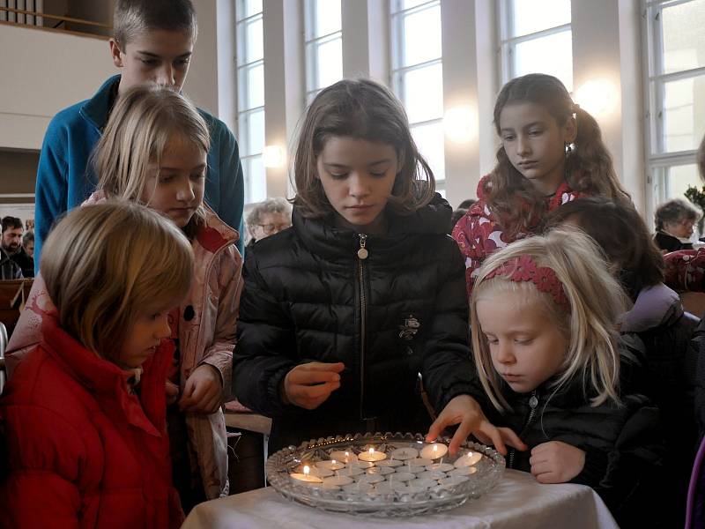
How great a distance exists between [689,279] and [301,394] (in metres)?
1.63

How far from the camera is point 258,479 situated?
7.48 ft

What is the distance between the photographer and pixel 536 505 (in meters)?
1.28

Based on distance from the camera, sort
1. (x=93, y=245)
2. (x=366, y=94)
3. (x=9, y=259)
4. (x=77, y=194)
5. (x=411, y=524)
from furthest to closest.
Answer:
(x=9, y=259)
(x=77, y=194)
(x=366, y=94)
(x=93, y=245)
(x=411, y=524)

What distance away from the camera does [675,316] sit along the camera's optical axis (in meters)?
2.15

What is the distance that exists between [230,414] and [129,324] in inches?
46.8

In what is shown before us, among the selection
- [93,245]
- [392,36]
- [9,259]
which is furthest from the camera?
[392,36]

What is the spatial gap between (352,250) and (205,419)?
0.53m

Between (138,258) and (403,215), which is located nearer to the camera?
(138,258)

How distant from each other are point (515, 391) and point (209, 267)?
0.81m

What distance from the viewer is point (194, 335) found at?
6.27 ft

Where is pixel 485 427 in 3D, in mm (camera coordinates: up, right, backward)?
(-331, 270, -1591)

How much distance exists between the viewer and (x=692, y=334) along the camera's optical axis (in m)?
2.14

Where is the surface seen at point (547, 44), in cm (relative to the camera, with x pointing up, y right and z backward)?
(266, 236, -944)

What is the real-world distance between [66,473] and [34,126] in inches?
482

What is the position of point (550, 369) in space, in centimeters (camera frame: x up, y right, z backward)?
(-23, 43, -169)

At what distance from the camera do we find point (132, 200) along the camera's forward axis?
1.90 m

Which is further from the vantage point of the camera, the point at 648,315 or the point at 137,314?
the point at 648,315

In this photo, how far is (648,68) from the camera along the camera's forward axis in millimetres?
8422

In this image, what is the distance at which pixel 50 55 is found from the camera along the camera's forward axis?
12391mm

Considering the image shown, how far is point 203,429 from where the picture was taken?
6.01 ft

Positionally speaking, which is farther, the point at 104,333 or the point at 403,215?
the point at 403,215

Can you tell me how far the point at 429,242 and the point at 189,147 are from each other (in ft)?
2.09
